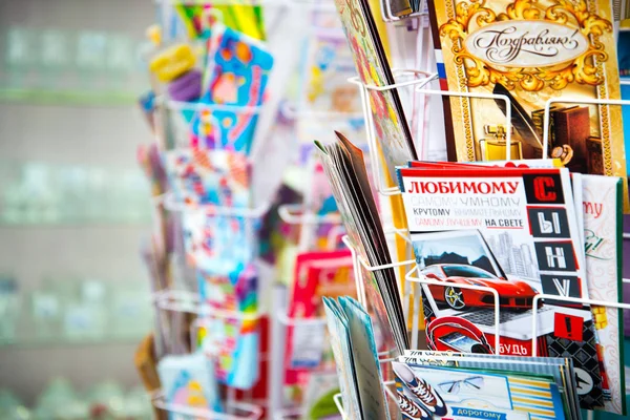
the card with red sports car at [501, 263] est. width (cm) = 12.6
larger object (the stack of cards at [364, 230] vs the card with red sports car at [501, 263]) = card with red sports car
camera depth of the card with red sports car at [501, 263] (cm) = 74.6
the stack of cards at [364, 230] depth from viewpoint (cm) = 81.5
